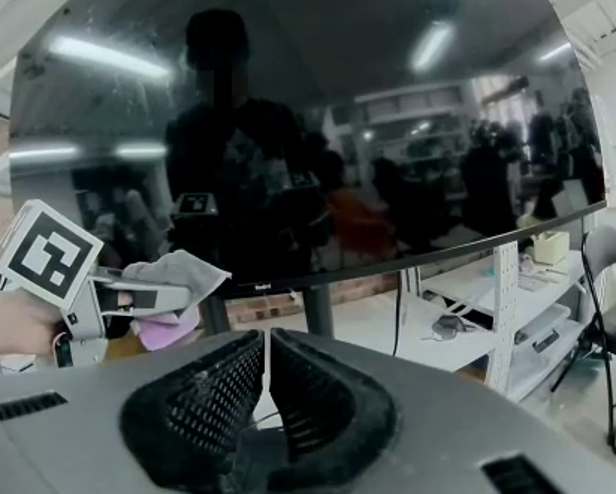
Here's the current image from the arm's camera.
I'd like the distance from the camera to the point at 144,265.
around 22.6 cm

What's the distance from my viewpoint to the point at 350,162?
around 24.6 cm

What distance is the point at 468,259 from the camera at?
around 136.3 cm

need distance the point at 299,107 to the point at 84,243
around 25.7 cm

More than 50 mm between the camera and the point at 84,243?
yes

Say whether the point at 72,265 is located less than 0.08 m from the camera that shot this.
no

